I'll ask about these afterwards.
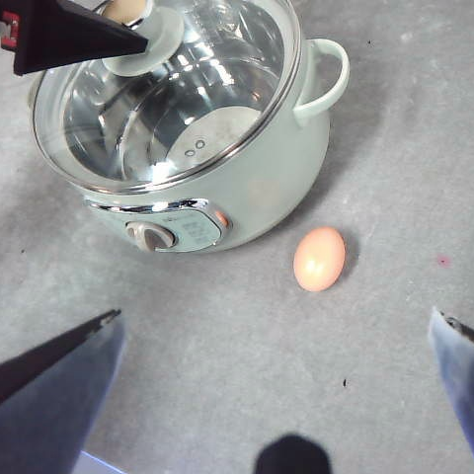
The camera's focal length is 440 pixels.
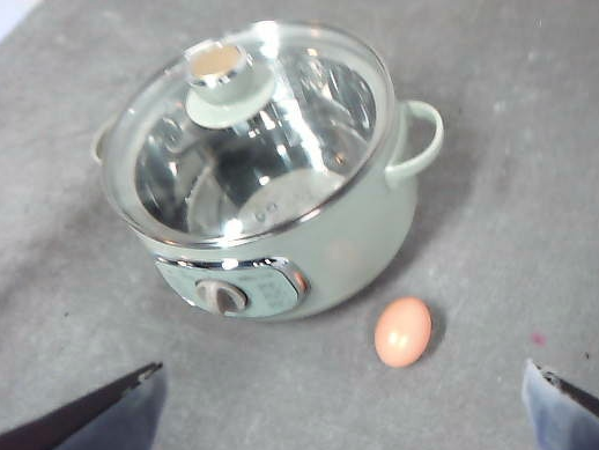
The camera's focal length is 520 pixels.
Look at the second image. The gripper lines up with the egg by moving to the right.
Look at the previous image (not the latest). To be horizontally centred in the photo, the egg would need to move left.
